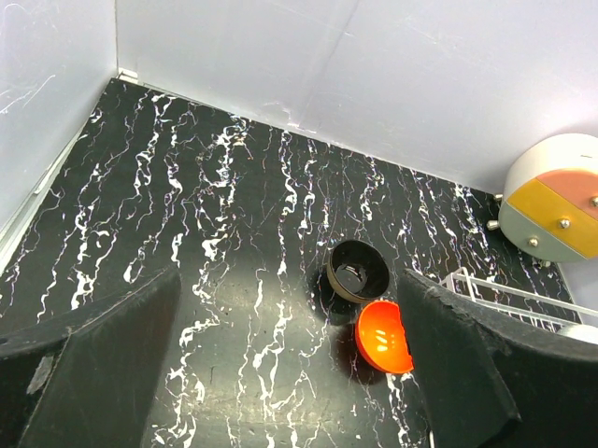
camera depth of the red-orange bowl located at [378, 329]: 59 centimeters
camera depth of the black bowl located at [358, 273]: 65 centimeters
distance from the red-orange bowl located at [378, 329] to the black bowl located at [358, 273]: 11 centimeters
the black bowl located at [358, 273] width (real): 11 centimeters
